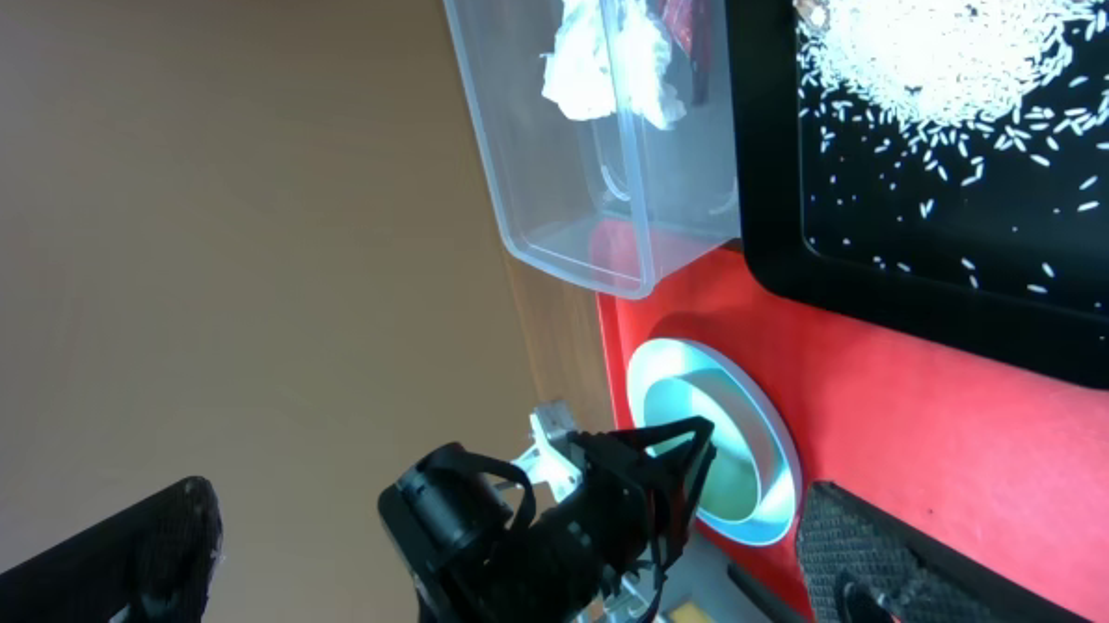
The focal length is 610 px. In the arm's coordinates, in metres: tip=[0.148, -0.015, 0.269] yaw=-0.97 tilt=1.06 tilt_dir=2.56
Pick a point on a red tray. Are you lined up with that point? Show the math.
Red tray: at (957, 437)
Spot straight below the gripper: right of the image
Offset right in the image: about 0.013 m (measured parallel to the ground, though from here the point appears left of the landing spot)
Offset up in the image: about -0.190 m
Image right, in the arm's axes = (cos(yaw), sin(yaw)) = (cos(-0.97), sin(-0.97)) = (0.565, -0.825)
Image up, in the arm's axes = (-sin(yaw), cos(yaw)) = (0.825, 0.565)
Move = offset right * image right + offset up * image up = 0.013 * (0.565, -0.825) + (-0.190) * (0.825, 0.565) = (-0.149, -0.118) m
Target = tip + move = (0.148, -0.015) + (-0.149, -0.118) = (-0.001, -0.133) m
Distance to move = sqrt((-0.149)^2 + (-0.118)^2) = 0.190 m
Lined up (within 0.02 m)? 0.190 >= 0.02, so no
